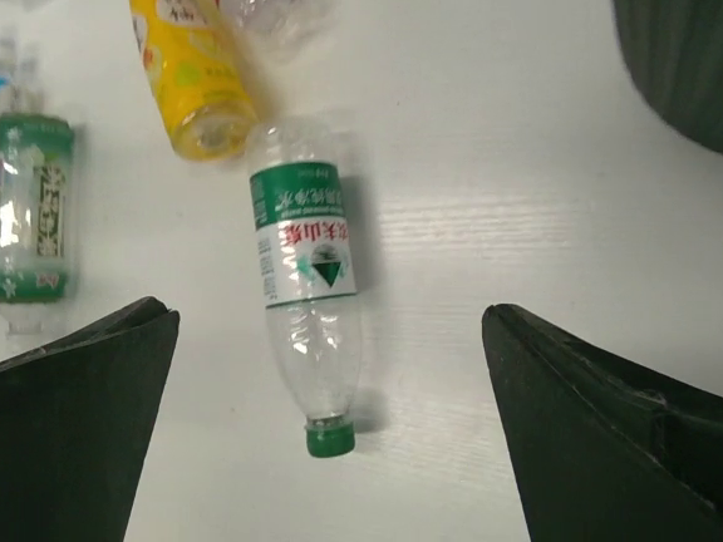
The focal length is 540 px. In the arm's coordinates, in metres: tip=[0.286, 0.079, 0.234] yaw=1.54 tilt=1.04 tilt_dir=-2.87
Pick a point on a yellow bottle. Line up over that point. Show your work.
Yellow bottle: pixel (197, 89)
Spot straight below the gripper: (487, 295)
Gap right in the image: about -0.187 m
Gap up in the image: about 0.145 m
Image right, in the arm's axes = (cos(yaw), sin(yaw)) = (cos(1.54), sin(1.54)) = (0.031, 1.000)
Image up, in the arm's axes = (-sin(yaw), cos(yaw)) = (-1.000, 0.031)
Move = gap right * image right + gap up * image up = -0.187 * (0.031, 1.000) + 0.145 * (-1.000, 0.031) = (-0.151, -0.183) m
New position = tip + move = (0.286, 0.079) + (-0.151, -0.183) = (0.135, -0.104) m
Distance to move = sqrt((-0.151)^2 + (-0.183)^2) = 0.237 m
Lined up to begin with (within 0.02 m)? 0.237 >= 0.02, so no
